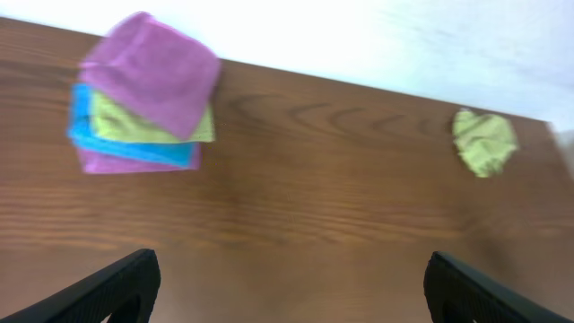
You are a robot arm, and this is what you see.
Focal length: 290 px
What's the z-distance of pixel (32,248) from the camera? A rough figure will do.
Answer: 0.35 m
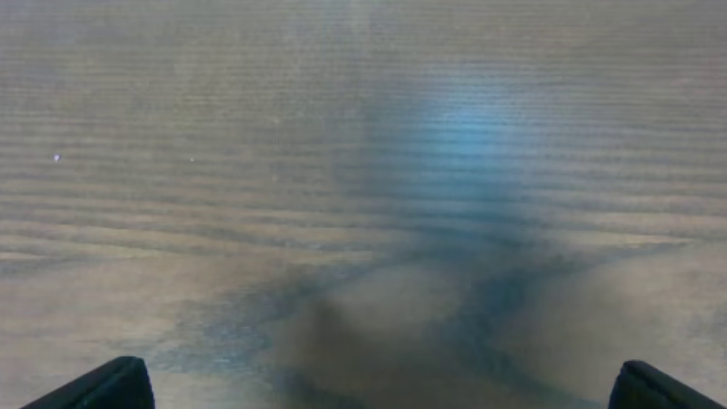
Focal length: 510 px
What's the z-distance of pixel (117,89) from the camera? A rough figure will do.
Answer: 0.25 m
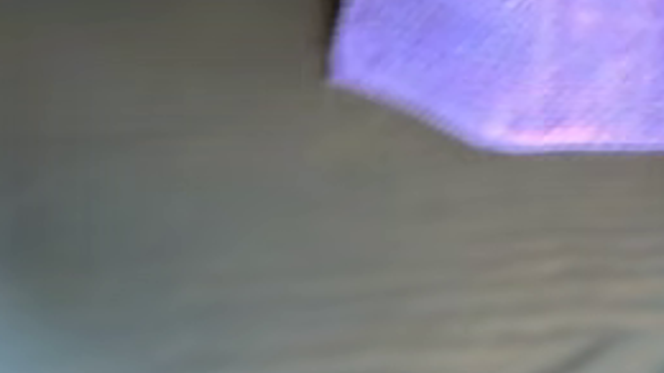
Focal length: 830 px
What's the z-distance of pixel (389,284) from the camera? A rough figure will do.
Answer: 0.26 m
